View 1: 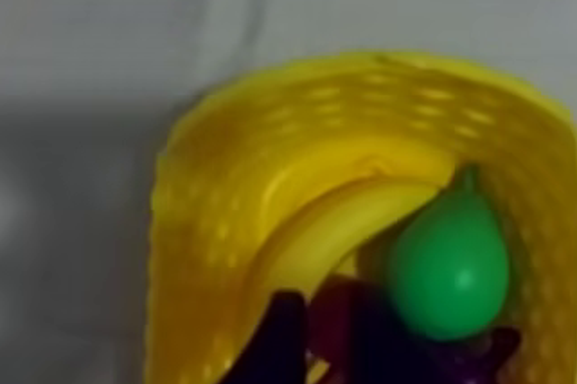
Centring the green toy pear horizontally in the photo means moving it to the left.
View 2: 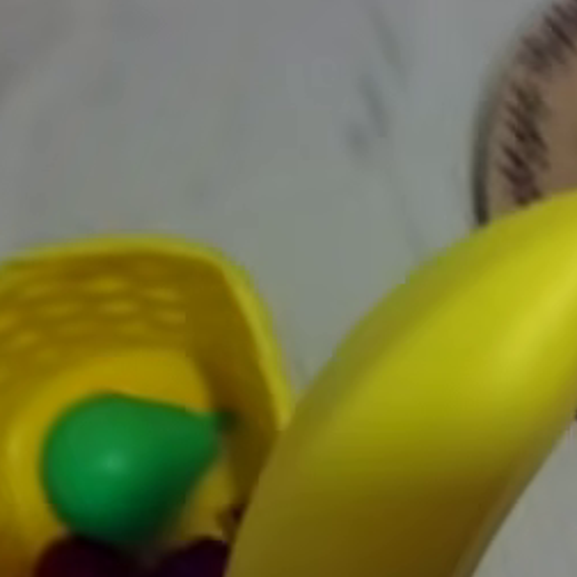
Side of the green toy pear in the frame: left.
